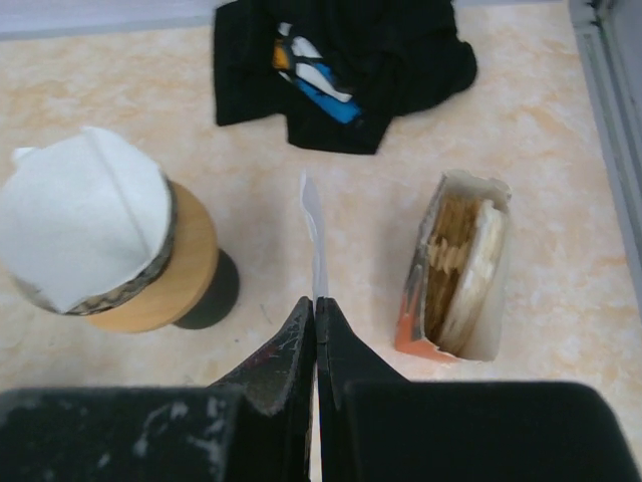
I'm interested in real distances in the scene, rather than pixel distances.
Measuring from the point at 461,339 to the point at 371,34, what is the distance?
0.292 metres

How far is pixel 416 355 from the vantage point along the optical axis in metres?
0.409

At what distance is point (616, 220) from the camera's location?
0.446 meters

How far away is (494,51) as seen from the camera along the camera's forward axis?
0.515m

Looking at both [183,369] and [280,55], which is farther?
[280,55]

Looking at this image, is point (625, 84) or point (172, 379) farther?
point (625, 84)

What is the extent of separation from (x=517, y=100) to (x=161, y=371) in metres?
0.489

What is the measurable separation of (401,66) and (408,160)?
0.335 feet

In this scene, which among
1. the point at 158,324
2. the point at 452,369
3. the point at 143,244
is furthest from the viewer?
the point at 452,369

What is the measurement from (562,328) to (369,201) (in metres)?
0.232

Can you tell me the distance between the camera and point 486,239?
0.326 meters

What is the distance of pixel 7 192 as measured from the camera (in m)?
0.264

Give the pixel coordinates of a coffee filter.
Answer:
[313,226]

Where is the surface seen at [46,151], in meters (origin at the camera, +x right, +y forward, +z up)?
(-0.165, 0.263, 0.054)

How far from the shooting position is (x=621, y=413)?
0.393 metres

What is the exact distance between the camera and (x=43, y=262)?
0.827ft

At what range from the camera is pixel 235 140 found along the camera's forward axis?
50.7 centimetres

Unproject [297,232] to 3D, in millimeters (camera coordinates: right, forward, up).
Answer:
(-25, 469, 9)
